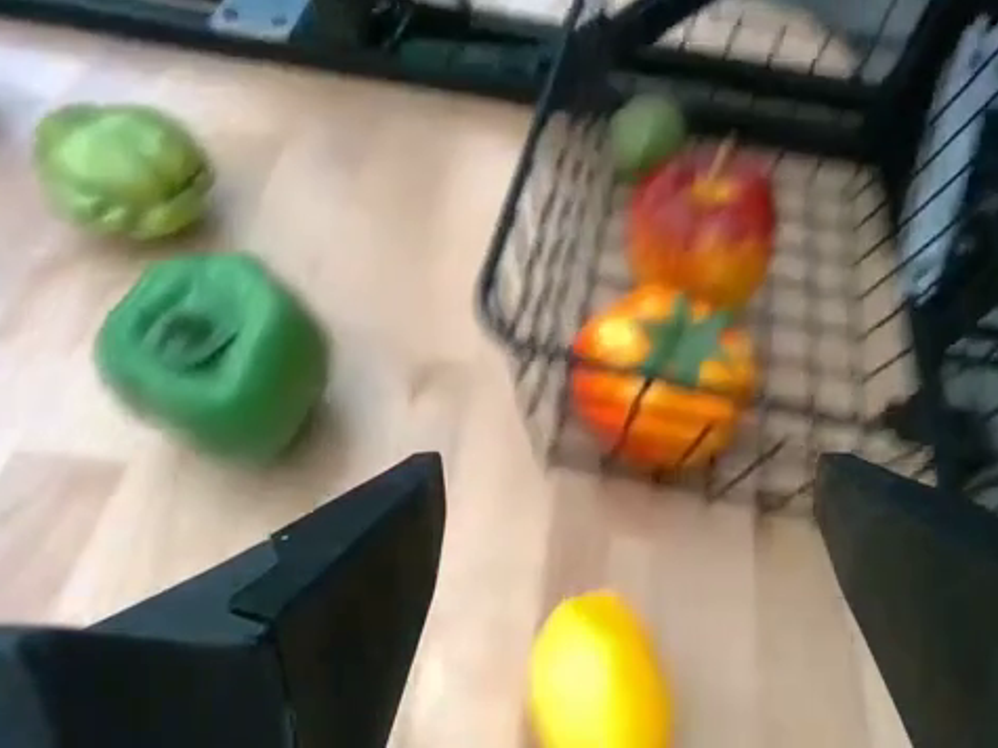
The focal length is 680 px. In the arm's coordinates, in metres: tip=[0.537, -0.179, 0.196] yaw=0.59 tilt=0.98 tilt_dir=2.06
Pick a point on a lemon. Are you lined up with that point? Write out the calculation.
Lemon: pixel (599, 698)
Where the gripper would land if lowered vertically: (536, 691)
Offset right in the picture ≈ 0.019 m
Offset up in the picture ≈ -0.003 m
Picture right, in the arm's axes = (cos(yaw), sin(yaw)) = (cos(0.59), sin(0.59)) = (0.831, 0.556)
Picture up, in the arm's axes = (-sin(yaw), cos(yaw)) = (-0.556, 0.831)
Move = offset right × picture right + offset up × picture up = 0.019 × (0.831, 0.556) + (-0.003) × (-0.556, 0.831) = (0.017, 0.008) m
New position = tip + move = (0.537, -0.179) + (0.017, 0.008) = (0.554, -0.171) m
Distance to move = √(0.017² + 0.008²) = 0.019 m
Lined up (within 0.02 m)? 0.019 < 0.02, so yes
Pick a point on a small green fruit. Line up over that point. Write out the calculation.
Small green fruit: pixel (646, 137)
Where the gripper would land if lowered vertically: (536, 691)
Offset right in the picture ≈ 0.054 m
Offset up in the picture ≈ 0.305 m
Picture right, in the arm's axes = (cos(yaw), sin(yaw)) = (cos(0.59), sin(0.59)) = (0.831, 0.556)
Picture up, in the arm's axes = (-sin(yaw), cos(yaw)) = (-0.556, 0.831)
Move = offset right × picture right + offset up × picture up = 0.054 × (0.831, 0.556) + 0.305 × (-0.556, 0.831) = (-0.125, 0.283) m
New position = tip + move = (0.537, -0.179) + (-0.125, 0.283) = (0.412, 0.104) m
Distance to move = √((-0.125)² + 0.283²) = 0.309 m
Already lined up (within 0.02 m)? 0.309 ≥ 0.02, so no
